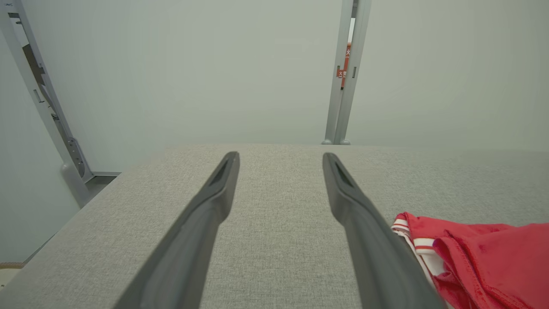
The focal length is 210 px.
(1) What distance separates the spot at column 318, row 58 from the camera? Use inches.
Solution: 26.0 inches
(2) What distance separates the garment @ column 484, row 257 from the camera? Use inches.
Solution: 7.5 inches
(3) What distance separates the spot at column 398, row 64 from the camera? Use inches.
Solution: 26.2 inches
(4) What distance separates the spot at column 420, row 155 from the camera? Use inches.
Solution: 16.9 inches
